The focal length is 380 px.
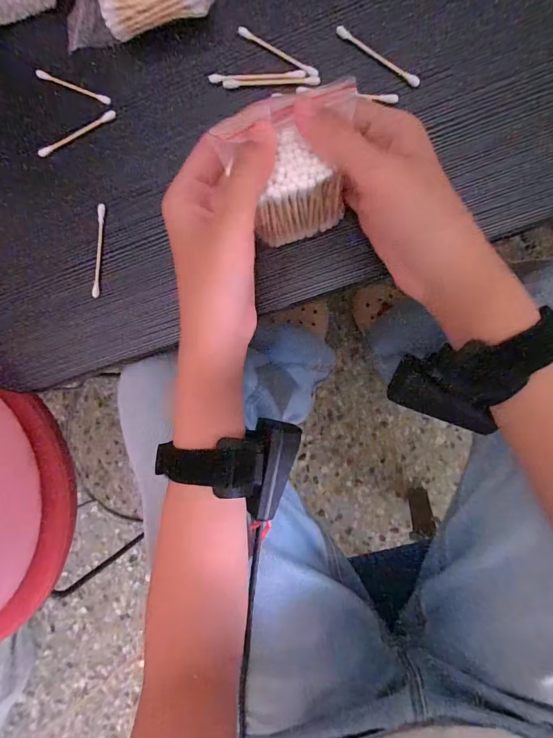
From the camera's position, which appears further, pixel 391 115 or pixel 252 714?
pixel 252 714

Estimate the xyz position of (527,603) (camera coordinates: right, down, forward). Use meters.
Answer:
(0.179, 0.167, 0.268)

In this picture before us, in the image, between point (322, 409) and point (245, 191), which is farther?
point (322, 409)

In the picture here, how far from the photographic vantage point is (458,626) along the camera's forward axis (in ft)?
1.02

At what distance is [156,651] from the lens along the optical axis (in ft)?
0.76

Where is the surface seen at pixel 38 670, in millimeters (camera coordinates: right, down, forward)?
(-510, 645, 807)

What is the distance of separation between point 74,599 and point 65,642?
0.09 meters

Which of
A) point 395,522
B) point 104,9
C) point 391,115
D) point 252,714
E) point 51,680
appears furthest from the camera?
point 51,680

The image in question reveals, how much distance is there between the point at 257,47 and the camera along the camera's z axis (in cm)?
26.9

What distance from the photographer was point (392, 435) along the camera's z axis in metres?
0.72

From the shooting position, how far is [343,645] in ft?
1.04

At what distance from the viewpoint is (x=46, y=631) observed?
0.81m

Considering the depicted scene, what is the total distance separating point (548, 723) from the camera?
270 mm

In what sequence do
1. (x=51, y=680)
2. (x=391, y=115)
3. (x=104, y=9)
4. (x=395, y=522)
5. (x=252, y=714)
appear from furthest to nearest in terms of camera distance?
(x=51, y=680) → (x=395, y=522) → (x=252, y=714) → (x=104, y=9) → (x=391, y=115)

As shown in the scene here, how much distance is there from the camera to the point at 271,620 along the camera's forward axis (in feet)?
0.99

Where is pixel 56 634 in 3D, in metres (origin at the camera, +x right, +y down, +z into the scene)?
(-0.477, 0.577, 0.818)

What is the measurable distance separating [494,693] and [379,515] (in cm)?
42.8

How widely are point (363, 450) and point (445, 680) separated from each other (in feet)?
1.43

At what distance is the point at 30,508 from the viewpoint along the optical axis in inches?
13.49

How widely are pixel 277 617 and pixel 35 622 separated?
0.79 metres

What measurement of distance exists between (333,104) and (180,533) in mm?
258

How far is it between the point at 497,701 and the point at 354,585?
0.13m

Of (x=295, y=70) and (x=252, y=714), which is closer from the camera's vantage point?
(x=295, y=70)
